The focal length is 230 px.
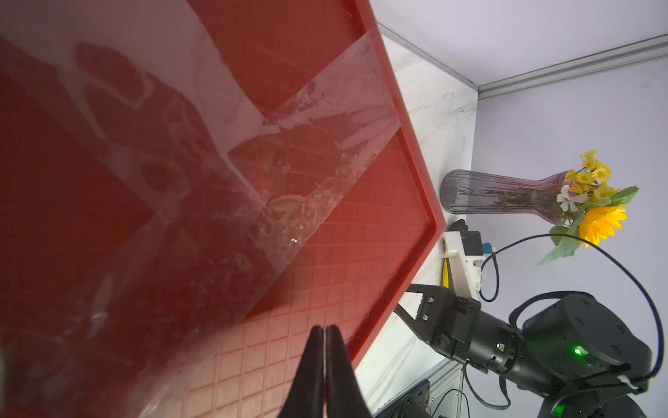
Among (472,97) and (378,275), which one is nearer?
(378,275)

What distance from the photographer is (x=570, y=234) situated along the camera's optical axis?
365mm

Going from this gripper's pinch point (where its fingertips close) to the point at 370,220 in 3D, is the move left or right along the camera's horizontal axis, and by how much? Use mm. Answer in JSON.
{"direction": "right", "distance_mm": 21}

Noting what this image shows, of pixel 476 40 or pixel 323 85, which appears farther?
pixel 476 40

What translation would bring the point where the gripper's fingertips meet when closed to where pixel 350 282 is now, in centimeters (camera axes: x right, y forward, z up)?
(1.1, 2.6, 1.4)

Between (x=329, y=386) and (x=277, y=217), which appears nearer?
(x=329, y=386)

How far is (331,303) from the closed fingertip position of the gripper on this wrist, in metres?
0.020

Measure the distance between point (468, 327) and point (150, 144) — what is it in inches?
13.27

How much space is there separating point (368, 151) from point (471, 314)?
27.1 centimetres

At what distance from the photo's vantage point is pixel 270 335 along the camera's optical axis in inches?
3.77

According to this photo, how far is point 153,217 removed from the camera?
68 millimetres

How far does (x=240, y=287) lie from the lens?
8.6 cm

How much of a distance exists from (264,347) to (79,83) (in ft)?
0.316

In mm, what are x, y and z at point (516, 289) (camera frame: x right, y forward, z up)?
(501, 625, -209)

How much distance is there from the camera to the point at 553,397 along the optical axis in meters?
0.260

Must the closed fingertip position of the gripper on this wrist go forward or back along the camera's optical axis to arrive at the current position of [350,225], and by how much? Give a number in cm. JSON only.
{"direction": "forward", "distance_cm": 2.0}

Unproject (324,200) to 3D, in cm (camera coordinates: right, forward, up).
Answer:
(-0.2, 10.3, 0.2)

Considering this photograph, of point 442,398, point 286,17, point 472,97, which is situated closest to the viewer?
point 286,17

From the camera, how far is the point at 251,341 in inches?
3.58

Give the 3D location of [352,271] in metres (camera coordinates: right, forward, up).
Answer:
(0.012, 0.121, -0.032)

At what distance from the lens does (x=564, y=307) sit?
0.235 meters

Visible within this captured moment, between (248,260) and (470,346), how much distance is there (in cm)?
30.4

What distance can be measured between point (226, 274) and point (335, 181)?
0.056 meters

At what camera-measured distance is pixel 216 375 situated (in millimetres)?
84

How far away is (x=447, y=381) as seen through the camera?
691 millimetres

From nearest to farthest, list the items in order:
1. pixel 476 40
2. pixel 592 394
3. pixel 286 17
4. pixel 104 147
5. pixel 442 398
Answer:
1. pixel 104 147
2. pixel 286 17
3. pixel 592 394
4. pixel 476 40
5. pixel 442 398

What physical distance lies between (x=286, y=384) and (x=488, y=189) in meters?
0.560
